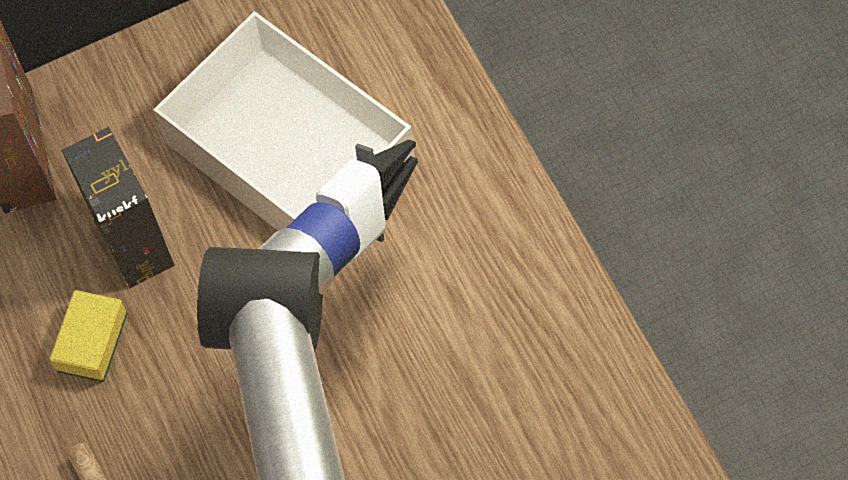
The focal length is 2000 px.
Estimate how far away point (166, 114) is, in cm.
236.4
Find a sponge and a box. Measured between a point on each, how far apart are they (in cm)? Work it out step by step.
Sponge: at (88, 336), depth ≈ 226.5 cm
Box: at (119, 207), depth ≈ 217.9 cm
Difference in the image plane ≈ 15.2 cm
Depth difference = 226.5 - 217.9 = 8.6 cm
Total distance = √(difference in the image plane² + depth difference²) = √(15.2² + 8.6²) = 17.5 cm
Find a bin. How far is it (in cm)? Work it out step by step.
Location: (272, 121)
Edge pixels: (230, 192), (328, 67)
Size in the image = √((328 - 230)² + (192 - 67)²) = 159 px
Actual size ≈ 18.8 cm
Distance from the camera = focal length × actual size / size in the image = 2000 × 18.8 / 159 = 236.5 cm
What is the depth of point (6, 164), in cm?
228.7
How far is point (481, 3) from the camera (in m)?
3.409
